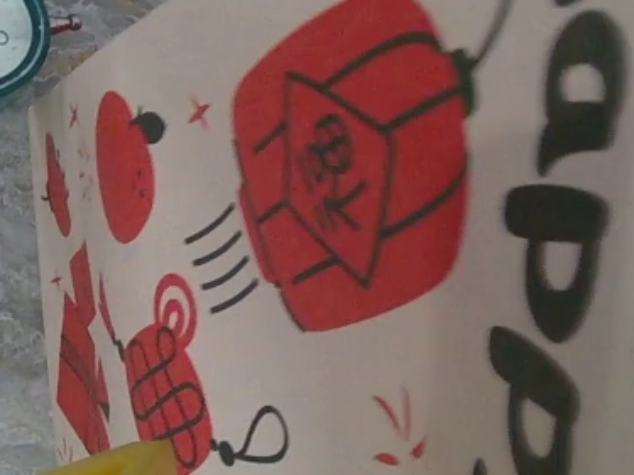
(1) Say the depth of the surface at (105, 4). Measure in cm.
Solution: From where the picture was taken, the surface at (105, 4) is about 26.8 cm away.
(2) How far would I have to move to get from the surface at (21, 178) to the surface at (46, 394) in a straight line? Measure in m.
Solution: Measured in 3D, the distance from the surface at (21, 178) to the surface at (46, 394) is 0.086 m.
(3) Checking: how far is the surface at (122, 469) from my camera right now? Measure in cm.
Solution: In this image, the depth of the surface at (122, 469) is roughly 7.9 cm.
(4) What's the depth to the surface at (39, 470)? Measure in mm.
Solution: Relative to the camera, the surface at (39, 470) sits at a depth of 258 mm.
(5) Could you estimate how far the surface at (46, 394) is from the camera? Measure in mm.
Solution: The surface at (46, 394) appears at a camera distance of 259 mm.
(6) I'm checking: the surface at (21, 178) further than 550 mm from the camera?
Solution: No.
